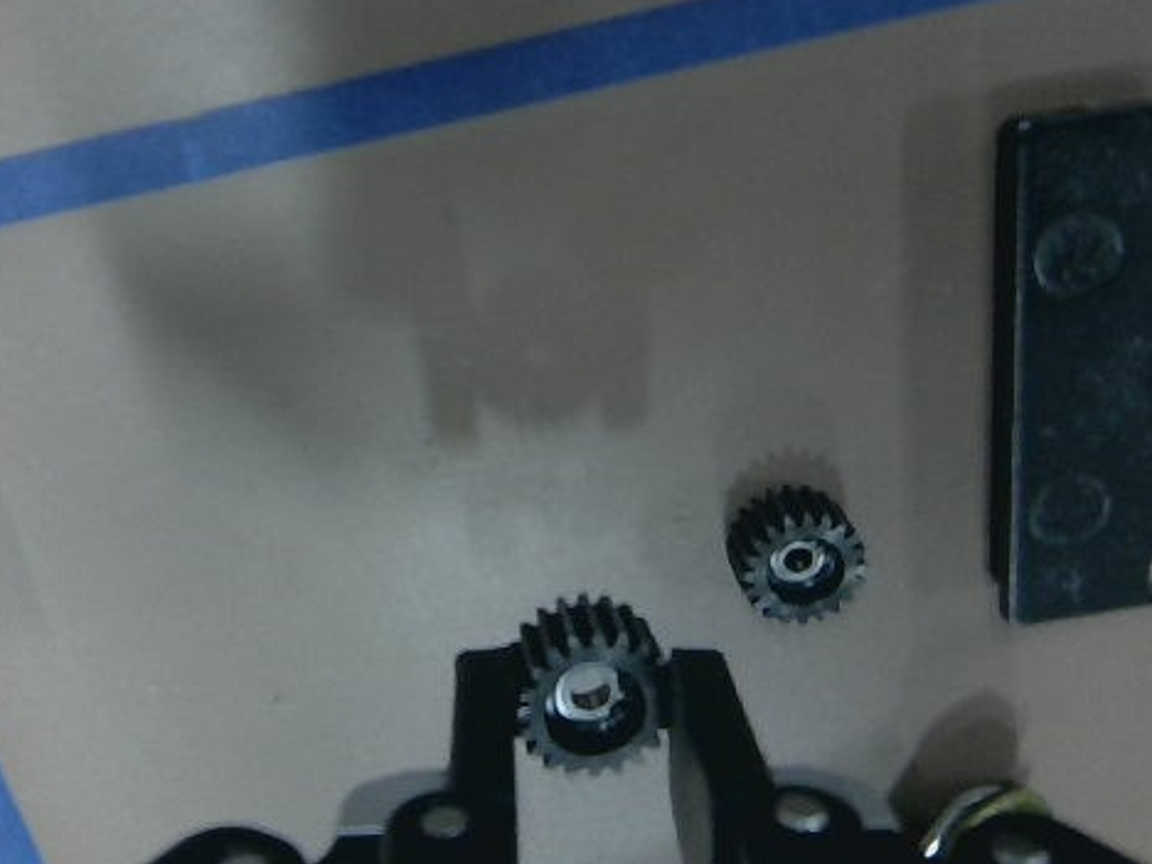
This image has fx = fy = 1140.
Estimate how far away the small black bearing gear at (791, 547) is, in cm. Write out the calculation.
Real span ≈ 2.3 cm
Edges: (757, 497), (834, 612)
Span in the image = √((834 − 757)² + (612 − 497)²) = 138 px
Depth = focal length × real span ÷ span in the image = 1140 × 2.3 ÷ 138 = 19.0 cm
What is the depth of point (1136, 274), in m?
0.178
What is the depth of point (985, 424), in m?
0.196
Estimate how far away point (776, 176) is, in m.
0.179
